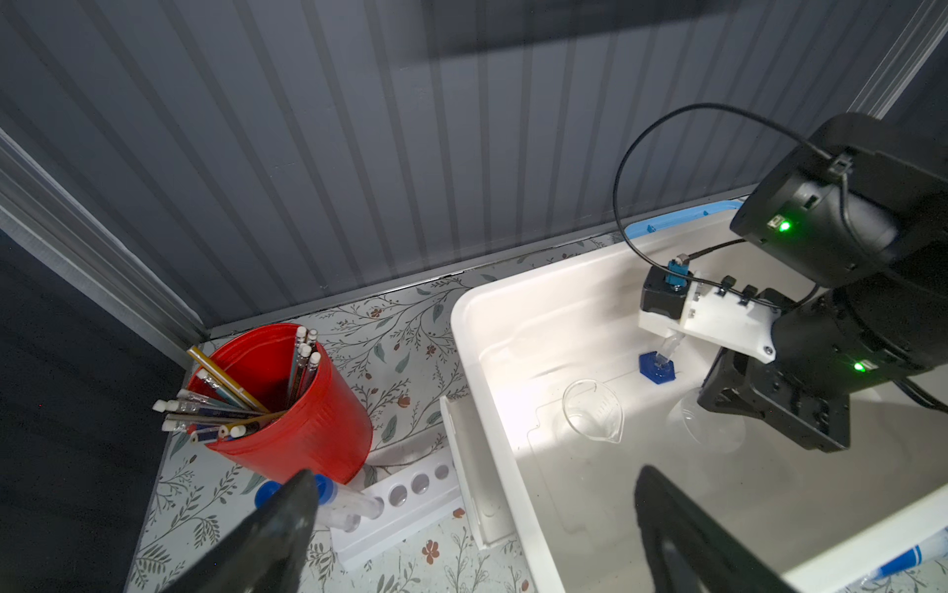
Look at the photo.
Is the red cup on the gripper's right or left side? left
How far is the red cup from where the picture was taken, in centimetres? Roughly is fine. Leave out the unit. 29
